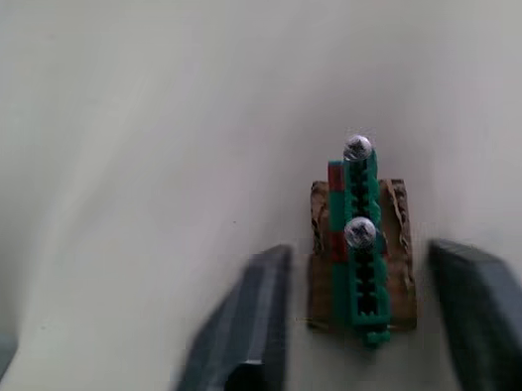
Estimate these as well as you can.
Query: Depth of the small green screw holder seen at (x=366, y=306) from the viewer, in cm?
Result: About 8.4 cm.
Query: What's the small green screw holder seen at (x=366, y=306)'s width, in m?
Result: About 0.012 m.
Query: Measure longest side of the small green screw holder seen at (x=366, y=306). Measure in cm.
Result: About 4.7 cm.
